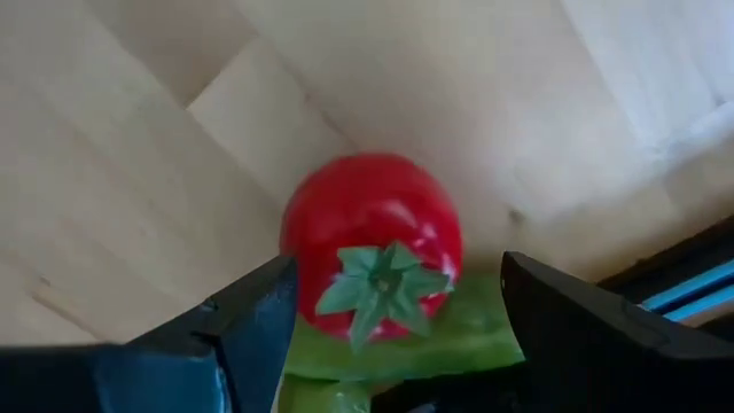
How far is the surface at (169,299) from me, looking through this camera?
20.6 cm
How far is the surface at (557,65) from me, looking through this camera?
13.8 cm
How far is the surface at (583,17) from me, looking through this camera?
13.1 cm
How far is the surface at (505,137) from me, looking through this camera?
15.1 cm
How far is the surface at (156,228) from me, looking through this camera?
18.7 cm
How far is the surface at (557,123) from me, looking through this camera?
14.6 cm
